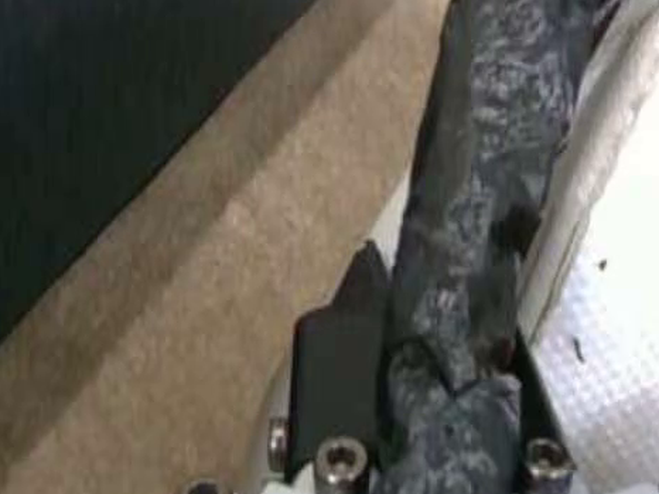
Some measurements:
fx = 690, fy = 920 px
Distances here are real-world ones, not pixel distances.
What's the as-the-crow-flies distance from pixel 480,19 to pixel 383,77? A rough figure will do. Just about 58 cm.
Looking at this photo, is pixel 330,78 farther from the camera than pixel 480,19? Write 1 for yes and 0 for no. 1
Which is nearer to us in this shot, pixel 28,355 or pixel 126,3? Pixel 126,3 sits closer.
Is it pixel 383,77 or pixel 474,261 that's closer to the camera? Pixel 474,261 is in front.
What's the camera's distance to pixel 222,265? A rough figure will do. It's roughly 52 cm from the lens.
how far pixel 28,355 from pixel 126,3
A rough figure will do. That's roughly 27 cm.
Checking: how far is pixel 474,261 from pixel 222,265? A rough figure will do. Close to 43 cm.
